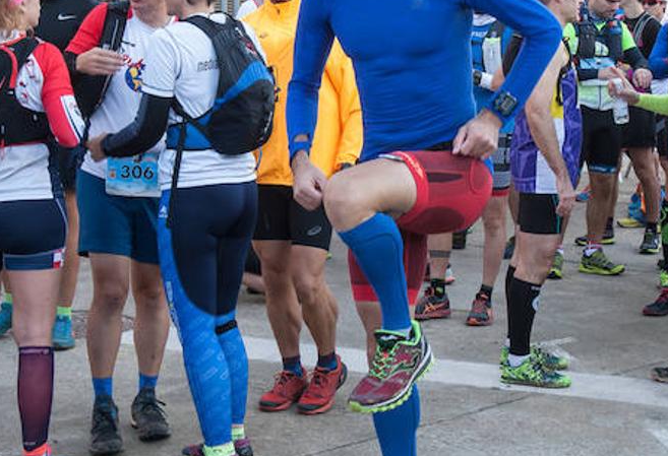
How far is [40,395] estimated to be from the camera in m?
5.64

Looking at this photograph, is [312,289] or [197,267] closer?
[197,267]

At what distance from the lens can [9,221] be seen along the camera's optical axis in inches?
218

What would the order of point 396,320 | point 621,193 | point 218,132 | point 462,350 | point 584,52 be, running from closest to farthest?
1. point 396,320
2. point 218,132
3. point 462,350
4. point 584,52
5. point 621,193

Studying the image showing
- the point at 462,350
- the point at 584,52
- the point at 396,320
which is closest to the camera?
the point at 396,320

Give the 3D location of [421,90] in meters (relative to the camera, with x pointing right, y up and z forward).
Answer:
(0.28, 0.44, 4.50)

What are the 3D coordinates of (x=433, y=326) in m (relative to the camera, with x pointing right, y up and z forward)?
(0.60, -0.60, 8.53)

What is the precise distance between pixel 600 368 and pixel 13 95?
3.61m

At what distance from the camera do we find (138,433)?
629 cm

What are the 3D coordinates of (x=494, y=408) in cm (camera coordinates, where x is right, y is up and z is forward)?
(77, -87, 673)

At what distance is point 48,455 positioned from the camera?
568 centimetres

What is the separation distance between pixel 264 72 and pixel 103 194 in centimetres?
97

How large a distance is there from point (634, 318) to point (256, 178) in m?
3.38

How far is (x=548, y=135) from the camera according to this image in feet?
21.8

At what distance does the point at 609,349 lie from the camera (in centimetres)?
802

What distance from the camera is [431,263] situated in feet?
29.2

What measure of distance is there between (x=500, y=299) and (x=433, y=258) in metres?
0.73

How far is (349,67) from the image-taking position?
6725 mm

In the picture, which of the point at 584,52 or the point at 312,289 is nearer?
the point at 312,289

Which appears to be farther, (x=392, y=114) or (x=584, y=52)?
(x=584, y=52)

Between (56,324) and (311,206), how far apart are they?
3.61 meters

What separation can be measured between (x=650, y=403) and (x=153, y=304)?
250 cm

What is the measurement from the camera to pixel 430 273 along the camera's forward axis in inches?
351
